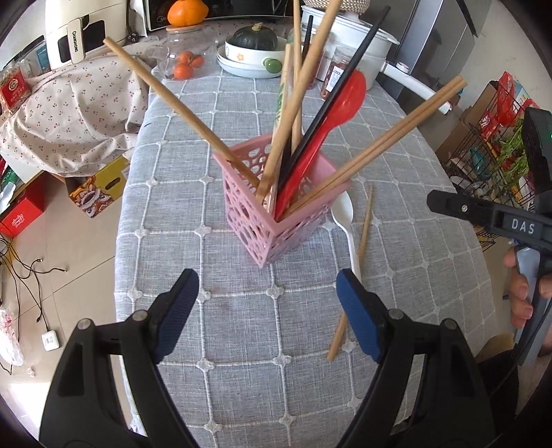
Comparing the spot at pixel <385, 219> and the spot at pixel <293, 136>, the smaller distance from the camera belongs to the spot at pixel <293, 136>.
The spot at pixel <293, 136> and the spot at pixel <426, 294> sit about 0.26 m from each other.
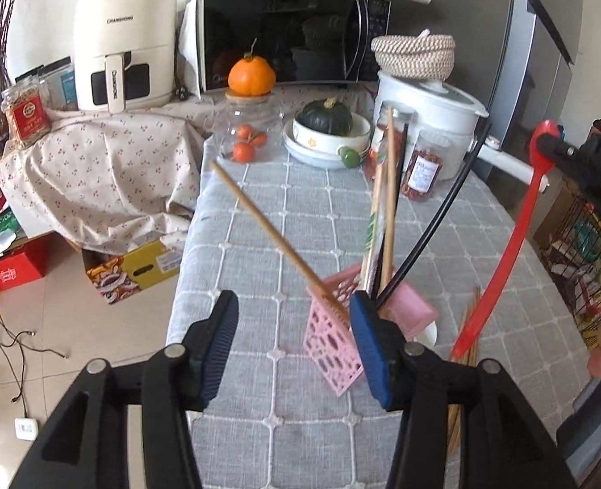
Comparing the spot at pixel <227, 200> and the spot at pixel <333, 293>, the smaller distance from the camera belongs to the spot at pixel <333, 293>.
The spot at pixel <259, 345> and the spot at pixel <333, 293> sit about 0.10 m from each other.
